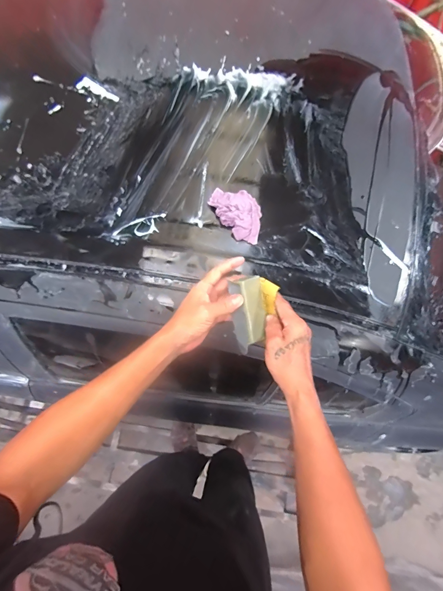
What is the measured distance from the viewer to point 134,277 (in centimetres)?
59.8

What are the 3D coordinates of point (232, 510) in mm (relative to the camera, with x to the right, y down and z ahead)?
(24, 450, 629)

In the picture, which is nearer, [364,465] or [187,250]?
[187,250]

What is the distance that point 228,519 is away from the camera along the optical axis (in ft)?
1.981

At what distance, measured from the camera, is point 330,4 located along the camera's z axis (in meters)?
0.792

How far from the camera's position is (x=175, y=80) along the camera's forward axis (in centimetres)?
69.8

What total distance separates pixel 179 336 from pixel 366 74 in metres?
0.830

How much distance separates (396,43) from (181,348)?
0.993m

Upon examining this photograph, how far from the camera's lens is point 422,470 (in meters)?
1.644

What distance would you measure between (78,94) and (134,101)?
132 millimetres

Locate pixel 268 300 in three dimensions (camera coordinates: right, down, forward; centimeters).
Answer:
(7.4, 0.8, 47.2)

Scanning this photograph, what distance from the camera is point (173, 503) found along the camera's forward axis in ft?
1.675

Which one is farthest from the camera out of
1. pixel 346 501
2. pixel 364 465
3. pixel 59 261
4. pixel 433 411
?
pixel 364 465

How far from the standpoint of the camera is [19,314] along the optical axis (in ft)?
2.064

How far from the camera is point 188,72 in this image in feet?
2.317

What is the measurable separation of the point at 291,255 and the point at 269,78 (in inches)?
17.91

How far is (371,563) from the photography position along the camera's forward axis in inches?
11.70

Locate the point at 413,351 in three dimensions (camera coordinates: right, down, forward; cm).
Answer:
(40.7, 11.7, 63.6)

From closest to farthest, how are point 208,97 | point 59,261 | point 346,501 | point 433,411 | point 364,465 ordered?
point 346,501 < point 59,261 < point 208,97 < point 433,411 < point 364,465

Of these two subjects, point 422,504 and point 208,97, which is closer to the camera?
point 208,97

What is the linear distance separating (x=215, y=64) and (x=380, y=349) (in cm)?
75.9

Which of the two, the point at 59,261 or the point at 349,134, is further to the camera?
the point at 349,134

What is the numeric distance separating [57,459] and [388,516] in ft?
6.241
